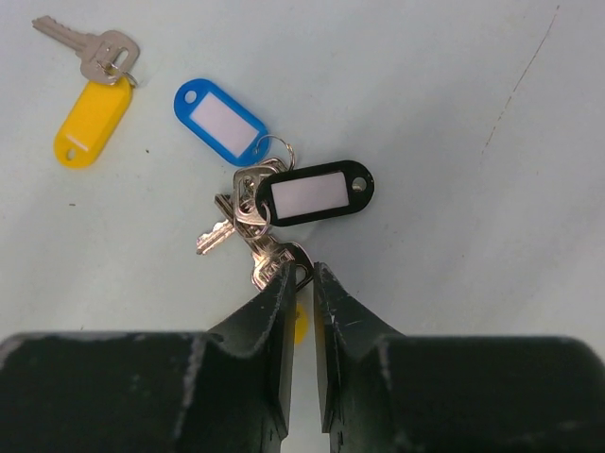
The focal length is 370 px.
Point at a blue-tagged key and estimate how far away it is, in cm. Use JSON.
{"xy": [215, 117], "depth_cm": 15.8}
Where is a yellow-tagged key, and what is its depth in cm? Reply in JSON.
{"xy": [85, 132], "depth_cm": 16.3}
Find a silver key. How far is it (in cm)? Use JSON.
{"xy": [99, 51], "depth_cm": 16.4}
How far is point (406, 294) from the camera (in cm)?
15.3
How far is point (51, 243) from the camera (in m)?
0.167
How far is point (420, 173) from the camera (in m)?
0.153
